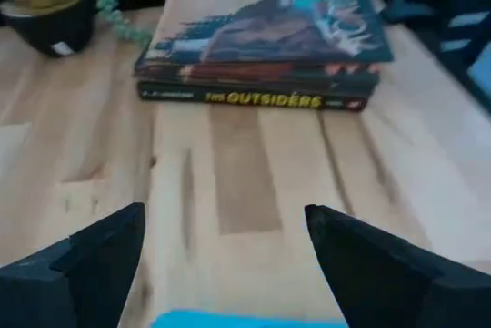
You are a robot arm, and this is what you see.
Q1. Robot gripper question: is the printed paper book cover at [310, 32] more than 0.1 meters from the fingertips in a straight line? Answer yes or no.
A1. Yes

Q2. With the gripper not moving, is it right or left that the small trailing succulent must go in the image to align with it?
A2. Right

